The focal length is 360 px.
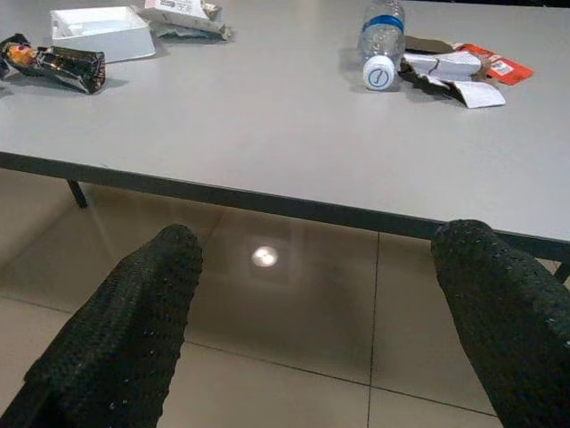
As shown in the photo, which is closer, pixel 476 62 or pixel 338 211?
pixel 338 211

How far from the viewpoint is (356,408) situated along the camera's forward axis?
0.826 metres

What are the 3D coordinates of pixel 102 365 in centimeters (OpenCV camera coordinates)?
(-2.9, 2.4, 5.6)

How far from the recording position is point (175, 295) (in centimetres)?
8.2

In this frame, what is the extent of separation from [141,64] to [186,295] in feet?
1.465

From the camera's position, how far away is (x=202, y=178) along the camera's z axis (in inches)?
10.64

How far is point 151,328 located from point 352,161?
23.9cm

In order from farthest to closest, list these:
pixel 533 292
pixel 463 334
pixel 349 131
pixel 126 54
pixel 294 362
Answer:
pixel 294 362
pixel 126 54
pixel 349 131
pixel 463 334
pixel 533 292

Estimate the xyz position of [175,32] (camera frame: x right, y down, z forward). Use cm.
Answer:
(-15.2, -23.9, 48.3)

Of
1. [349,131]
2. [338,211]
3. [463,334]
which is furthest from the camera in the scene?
[349,131]

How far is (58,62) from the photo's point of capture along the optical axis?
1.166ft

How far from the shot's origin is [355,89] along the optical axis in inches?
15.45

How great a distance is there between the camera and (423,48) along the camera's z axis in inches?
17.72

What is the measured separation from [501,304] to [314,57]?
1.519 ft

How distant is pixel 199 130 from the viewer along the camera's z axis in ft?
1.070

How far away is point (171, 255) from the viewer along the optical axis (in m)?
0.082

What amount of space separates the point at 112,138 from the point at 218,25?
294mm

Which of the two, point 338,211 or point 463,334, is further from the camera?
point 338,211

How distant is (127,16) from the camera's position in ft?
1.637

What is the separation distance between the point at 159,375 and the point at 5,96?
436 mm

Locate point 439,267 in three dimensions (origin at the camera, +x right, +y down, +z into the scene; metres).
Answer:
(0.040, 0.015, 0.095)

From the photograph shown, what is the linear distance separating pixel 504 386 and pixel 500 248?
0.027m

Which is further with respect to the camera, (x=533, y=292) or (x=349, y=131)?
(x=349, y=131)
